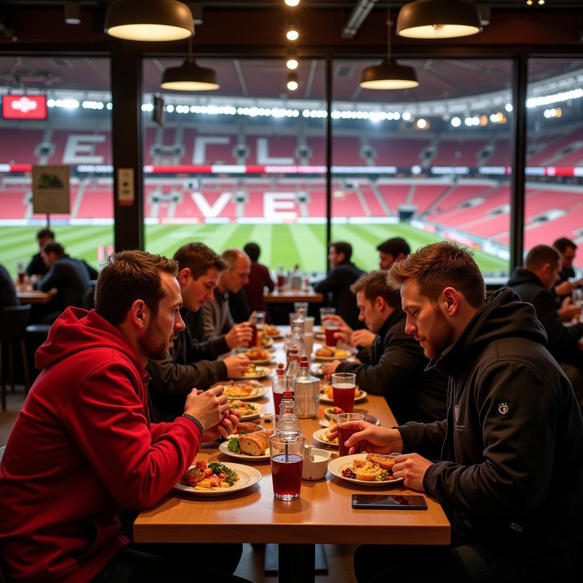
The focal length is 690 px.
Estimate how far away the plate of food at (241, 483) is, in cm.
196.7
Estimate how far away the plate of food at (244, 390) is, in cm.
308.0
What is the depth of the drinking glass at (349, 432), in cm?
221.1
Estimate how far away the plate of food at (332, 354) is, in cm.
404.7
